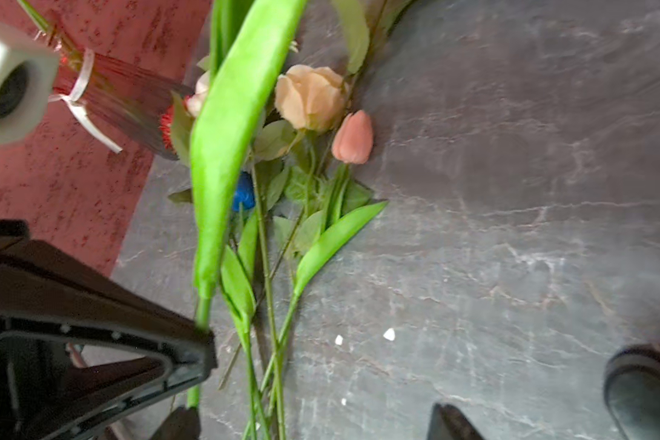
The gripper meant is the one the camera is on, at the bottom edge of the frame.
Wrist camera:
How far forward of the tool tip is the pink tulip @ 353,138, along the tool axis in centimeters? 28 cm
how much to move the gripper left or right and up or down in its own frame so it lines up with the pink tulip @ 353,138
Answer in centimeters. right by 4 cm / down by 3 cm
